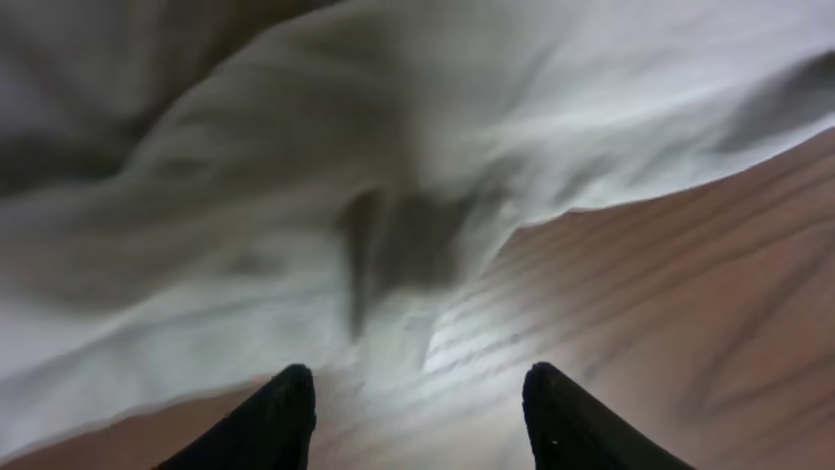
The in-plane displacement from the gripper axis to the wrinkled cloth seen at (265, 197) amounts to 42mm to the left and 30mm up.
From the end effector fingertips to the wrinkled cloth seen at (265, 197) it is 65mm.
